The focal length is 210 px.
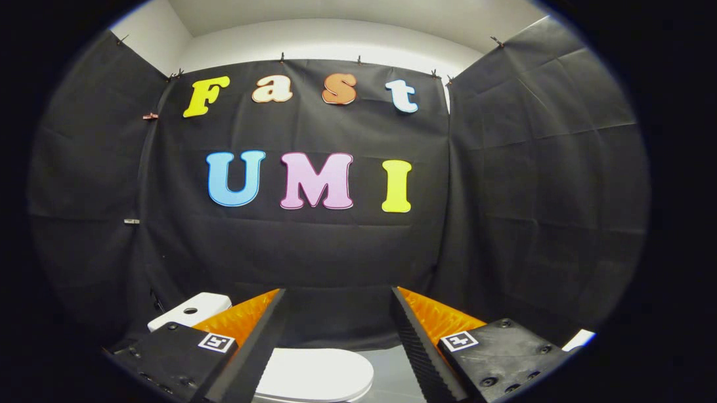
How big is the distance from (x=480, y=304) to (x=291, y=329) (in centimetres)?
106.6

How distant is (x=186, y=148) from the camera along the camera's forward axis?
859 millimetres

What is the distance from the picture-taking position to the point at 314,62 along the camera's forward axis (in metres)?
1.021

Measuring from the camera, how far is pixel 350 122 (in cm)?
105.8

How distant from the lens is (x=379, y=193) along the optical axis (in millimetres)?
1066

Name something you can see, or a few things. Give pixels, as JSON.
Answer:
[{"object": "white toilet lid", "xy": [317, 373]}, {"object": "white ceiling", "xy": [337, 2]}, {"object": "white toilet tank", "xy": [191, 311]}]

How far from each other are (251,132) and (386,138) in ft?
2.371

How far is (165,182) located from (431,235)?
1.564m

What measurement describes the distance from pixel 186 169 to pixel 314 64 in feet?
3.432

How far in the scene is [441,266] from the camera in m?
1.098

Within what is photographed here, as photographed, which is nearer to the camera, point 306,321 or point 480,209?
point 480,209

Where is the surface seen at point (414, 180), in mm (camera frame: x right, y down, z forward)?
(300, -128, 1095)

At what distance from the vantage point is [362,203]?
3.448 feet

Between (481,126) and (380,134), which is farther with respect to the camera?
(380,134)

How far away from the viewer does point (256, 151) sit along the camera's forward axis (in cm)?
95.9

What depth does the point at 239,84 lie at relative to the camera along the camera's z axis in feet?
3.063

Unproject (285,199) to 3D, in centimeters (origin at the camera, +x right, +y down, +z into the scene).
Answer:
(-34.9, -0.8, 98.2)
